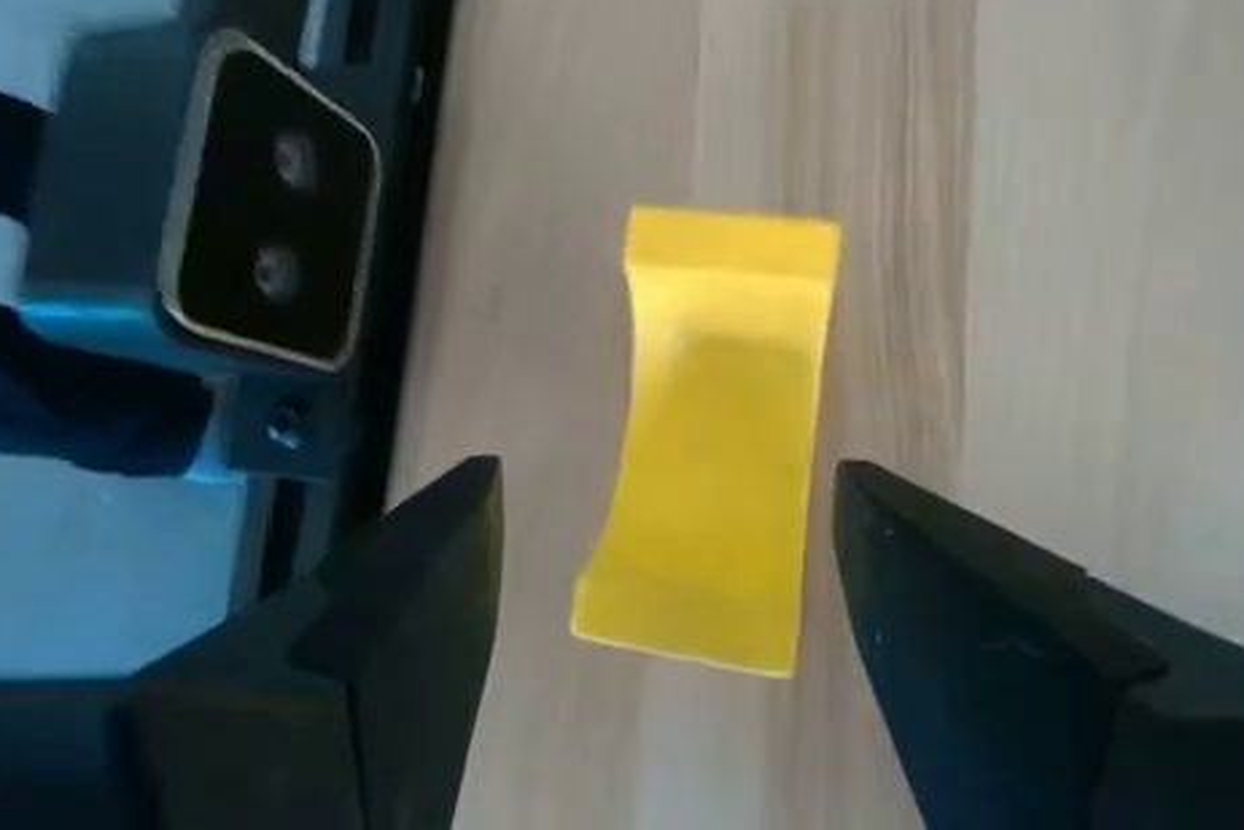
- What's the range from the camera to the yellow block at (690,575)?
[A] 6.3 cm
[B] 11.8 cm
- B
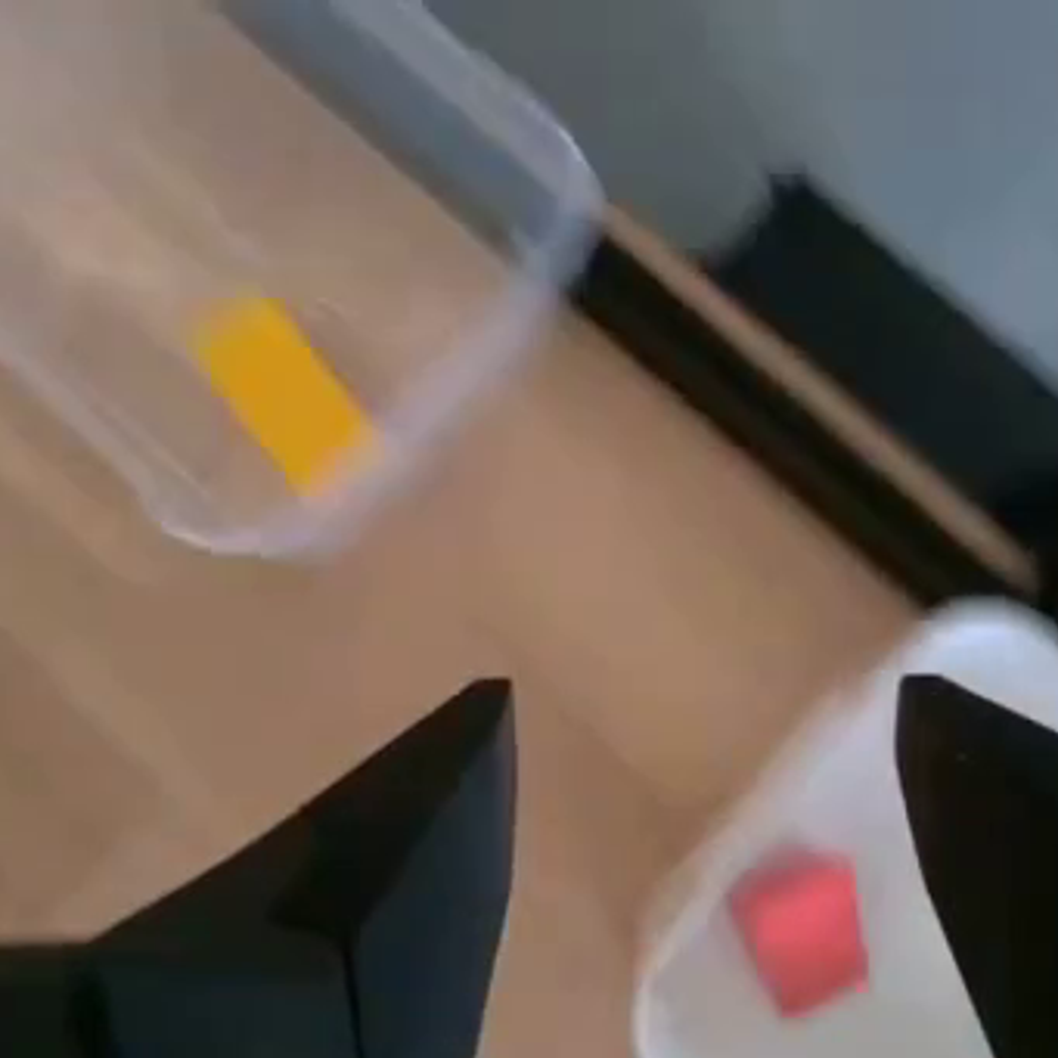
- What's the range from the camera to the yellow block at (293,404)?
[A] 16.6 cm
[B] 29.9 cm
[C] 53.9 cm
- B
